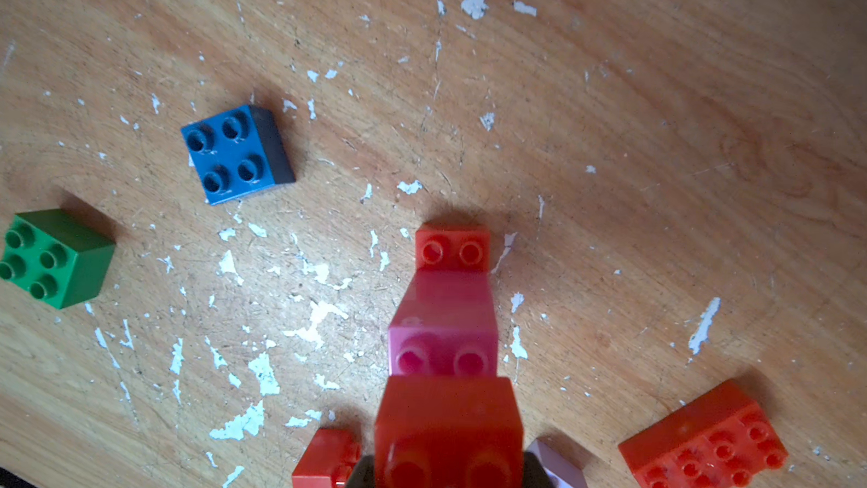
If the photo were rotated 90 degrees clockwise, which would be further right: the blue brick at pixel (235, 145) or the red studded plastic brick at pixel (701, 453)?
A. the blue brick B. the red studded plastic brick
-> A
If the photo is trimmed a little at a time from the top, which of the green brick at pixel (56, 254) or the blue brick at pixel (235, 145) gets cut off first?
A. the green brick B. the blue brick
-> B
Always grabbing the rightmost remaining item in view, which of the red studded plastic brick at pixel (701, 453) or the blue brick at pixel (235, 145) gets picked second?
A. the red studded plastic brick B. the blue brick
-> B
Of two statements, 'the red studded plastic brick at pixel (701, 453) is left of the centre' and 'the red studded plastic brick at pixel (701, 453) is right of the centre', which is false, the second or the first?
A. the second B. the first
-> B
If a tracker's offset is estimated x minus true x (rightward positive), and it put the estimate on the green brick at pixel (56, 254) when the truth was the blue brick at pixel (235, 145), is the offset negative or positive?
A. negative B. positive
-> A
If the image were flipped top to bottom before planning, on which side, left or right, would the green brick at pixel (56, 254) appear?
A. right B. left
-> B
